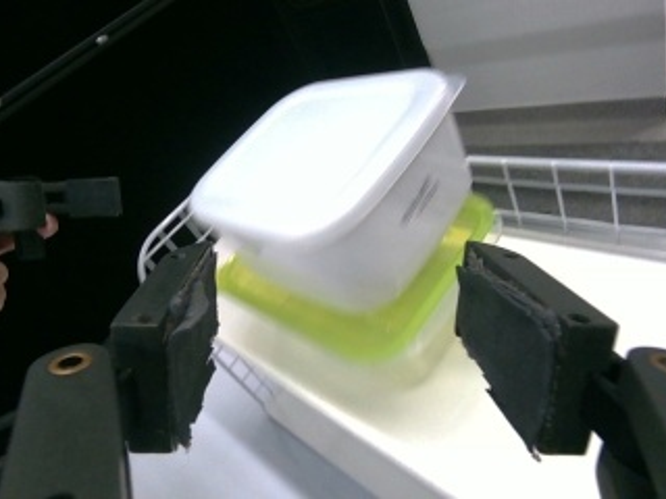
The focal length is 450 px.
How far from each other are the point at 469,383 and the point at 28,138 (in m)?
1.090

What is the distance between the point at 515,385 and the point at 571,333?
0.017m

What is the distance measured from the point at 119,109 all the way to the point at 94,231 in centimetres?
31.4

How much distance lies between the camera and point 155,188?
3.896ft

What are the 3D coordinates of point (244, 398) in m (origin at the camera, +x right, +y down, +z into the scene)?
(-0.109, 0.182, 0.545)

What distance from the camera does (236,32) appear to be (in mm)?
1260

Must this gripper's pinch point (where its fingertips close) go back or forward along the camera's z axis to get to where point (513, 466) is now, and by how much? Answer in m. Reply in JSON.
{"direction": "forward", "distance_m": 0.078}

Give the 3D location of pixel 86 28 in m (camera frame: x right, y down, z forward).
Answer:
(-0.570, -0.513, 0.997)

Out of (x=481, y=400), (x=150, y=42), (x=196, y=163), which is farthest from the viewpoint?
(x=196, y=163)

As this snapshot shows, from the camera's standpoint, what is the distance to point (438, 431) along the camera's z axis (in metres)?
0.211

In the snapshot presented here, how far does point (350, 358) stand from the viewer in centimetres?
21.2

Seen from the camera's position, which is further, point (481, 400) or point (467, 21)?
point (467, 21)

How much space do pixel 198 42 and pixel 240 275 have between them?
111.4 centimetres

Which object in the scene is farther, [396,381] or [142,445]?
[396,381]

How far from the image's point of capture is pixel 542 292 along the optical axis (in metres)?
0.082

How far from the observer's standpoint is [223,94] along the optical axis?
1276mm

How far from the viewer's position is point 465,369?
230 mm

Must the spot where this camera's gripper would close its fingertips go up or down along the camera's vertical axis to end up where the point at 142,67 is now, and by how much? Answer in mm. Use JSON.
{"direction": "up", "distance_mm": 465}

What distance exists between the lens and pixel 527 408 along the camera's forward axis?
3.16 inches

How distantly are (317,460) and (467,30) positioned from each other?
1605 millimetres

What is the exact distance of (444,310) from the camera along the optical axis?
22.0 cm

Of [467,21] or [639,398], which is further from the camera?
[467,21]

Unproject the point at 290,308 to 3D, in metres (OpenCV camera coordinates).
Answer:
(-0.024, 0.033, 0.249)

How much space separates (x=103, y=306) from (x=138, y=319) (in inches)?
49.08

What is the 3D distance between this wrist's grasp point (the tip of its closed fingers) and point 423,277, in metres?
0.121

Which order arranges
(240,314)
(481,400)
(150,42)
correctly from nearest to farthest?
(481,400) < (240,314) < (150,42)

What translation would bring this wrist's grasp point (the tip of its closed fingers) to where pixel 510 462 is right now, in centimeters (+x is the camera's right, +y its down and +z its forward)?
(7.3, 8.2, 7.9)
